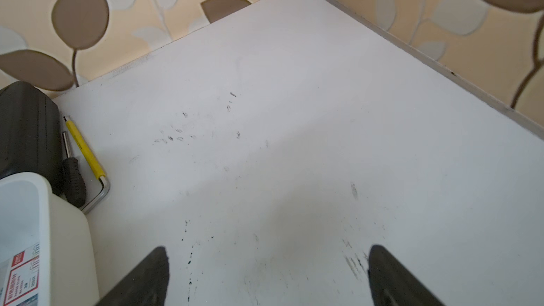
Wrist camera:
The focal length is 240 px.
(1) To place a caption next to the screwdriver near 74,183 inside the gap between the screwdriver near 74,183 and the gripper, should it sit to the left or right of the screwdriver near 74,183?
(A) right
(B) left
Solution: A
(2) If the camera pans left, will the white storage box near 13,215 drift toward the middle of the frame?
(A) yes
(B) no
Solution: A
